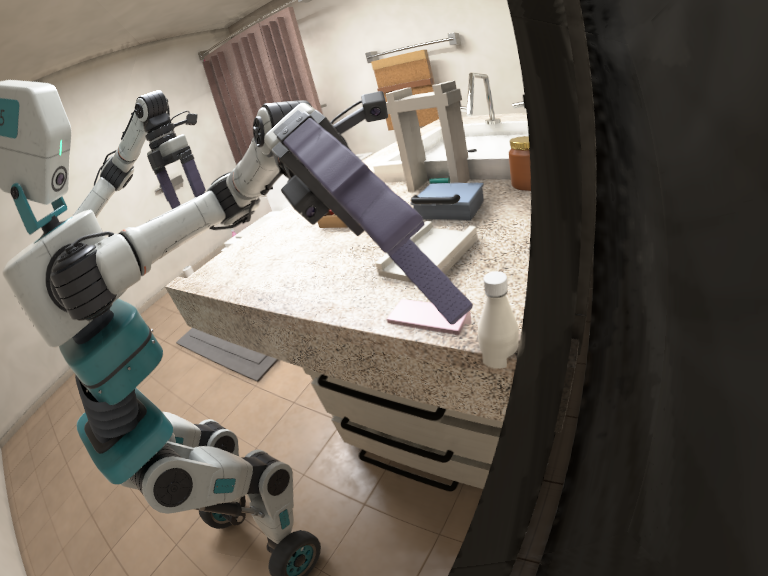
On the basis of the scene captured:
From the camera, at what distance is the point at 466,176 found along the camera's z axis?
3.268ft

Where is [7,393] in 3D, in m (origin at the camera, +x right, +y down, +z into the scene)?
(-3.204, 0.898, 1.756)

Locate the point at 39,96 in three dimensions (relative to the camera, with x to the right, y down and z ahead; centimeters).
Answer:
(-58.3, -32.4, 34.5)

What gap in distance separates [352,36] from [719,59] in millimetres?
3506

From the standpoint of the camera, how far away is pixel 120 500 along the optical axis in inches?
49.13

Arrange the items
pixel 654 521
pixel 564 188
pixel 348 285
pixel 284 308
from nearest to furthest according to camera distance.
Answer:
pixel 564 188, pixel 654 521, pixel 284 308, pixel 348 285

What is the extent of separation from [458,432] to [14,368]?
3470 mm

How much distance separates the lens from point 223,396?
5.870ft

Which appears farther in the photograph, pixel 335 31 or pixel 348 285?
pixel 335 31

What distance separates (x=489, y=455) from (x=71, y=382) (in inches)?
130.26

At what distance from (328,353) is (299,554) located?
32.08 inches

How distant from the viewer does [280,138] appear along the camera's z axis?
0.22 metres

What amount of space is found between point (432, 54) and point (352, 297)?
110.90 inches

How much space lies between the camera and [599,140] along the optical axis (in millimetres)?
1340

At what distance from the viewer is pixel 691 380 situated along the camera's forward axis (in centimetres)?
14.6

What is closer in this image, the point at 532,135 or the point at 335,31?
the point at 532,135

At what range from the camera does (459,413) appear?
2.773 feet

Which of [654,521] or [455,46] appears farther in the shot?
[455,46]

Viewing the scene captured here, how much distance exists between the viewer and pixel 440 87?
805 millimetres

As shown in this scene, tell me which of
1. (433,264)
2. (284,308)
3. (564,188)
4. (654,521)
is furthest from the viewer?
(284,308)

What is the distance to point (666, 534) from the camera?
0.11 meters

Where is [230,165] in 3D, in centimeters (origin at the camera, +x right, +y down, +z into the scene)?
(-175.6, -140.2, 370.6)

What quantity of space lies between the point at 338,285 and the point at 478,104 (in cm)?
266.3
